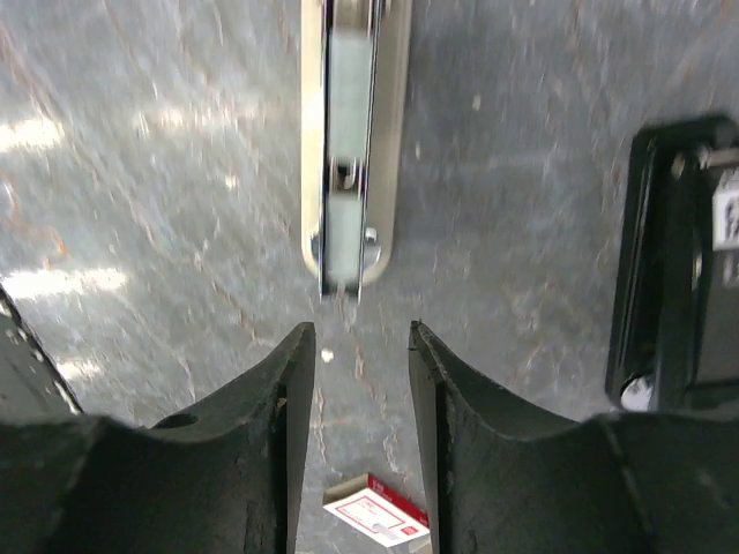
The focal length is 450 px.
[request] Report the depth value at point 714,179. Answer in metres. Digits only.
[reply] 0.134
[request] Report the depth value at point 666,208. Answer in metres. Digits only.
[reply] 0.156
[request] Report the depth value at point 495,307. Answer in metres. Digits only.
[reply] 0.207
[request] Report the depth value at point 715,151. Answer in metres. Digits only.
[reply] 0.138
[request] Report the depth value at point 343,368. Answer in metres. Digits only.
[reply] 0.233
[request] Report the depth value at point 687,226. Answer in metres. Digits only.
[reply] 0.144
